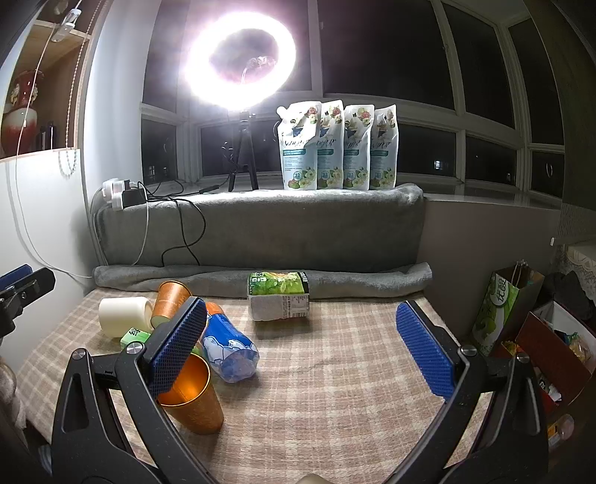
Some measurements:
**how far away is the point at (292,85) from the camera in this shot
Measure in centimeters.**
About 100.2 cm

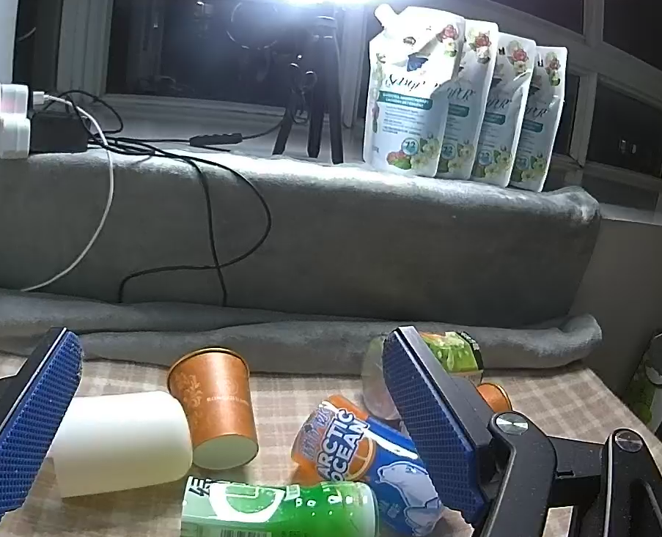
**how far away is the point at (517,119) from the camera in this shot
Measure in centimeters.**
About 57.4 cm

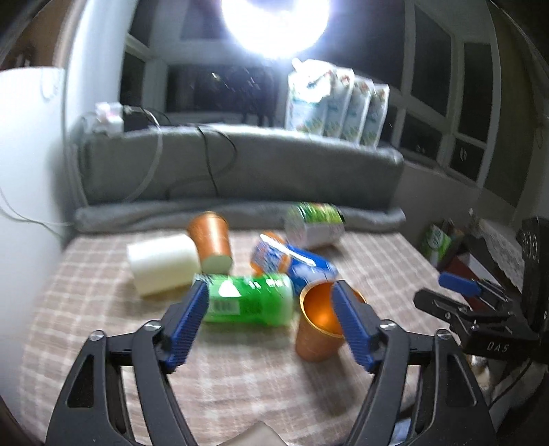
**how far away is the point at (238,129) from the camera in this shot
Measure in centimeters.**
About 39.3 cm

